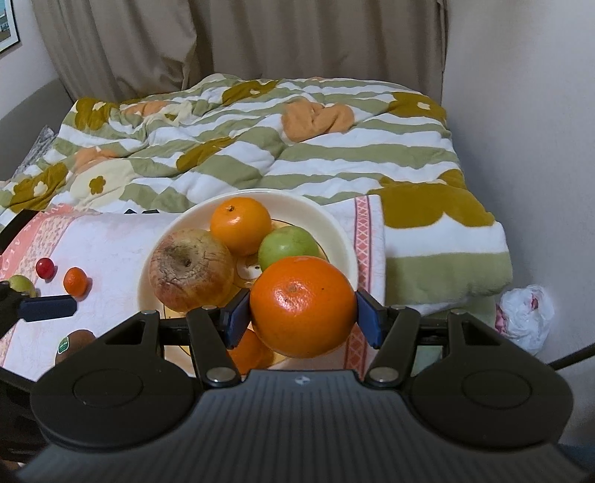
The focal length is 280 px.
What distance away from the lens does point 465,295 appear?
36.5 centimetres

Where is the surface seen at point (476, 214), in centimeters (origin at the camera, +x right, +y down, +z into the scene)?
(28.0, -2.6, 38.0)

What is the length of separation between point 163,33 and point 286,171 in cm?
99.8

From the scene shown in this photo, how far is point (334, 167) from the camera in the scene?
2.156 ft

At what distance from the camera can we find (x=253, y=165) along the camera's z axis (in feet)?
2.163

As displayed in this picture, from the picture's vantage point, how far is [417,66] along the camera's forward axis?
1.056 m

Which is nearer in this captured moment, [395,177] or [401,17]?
[395,177]

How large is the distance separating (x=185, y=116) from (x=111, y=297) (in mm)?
897

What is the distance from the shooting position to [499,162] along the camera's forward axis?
62.9 cm

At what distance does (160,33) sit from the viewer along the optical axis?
0.918 metres

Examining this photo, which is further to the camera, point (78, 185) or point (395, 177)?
point (78, 185)

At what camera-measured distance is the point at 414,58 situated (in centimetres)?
103.1

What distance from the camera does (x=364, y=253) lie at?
262mm

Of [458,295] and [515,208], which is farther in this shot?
[515,208]

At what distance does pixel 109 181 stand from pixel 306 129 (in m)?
0.629

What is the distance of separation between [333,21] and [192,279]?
4.074ft

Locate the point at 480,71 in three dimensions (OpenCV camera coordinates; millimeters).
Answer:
(568, -504, 634)

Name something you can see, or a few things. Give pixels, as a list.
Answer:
- kiwi [74,344]
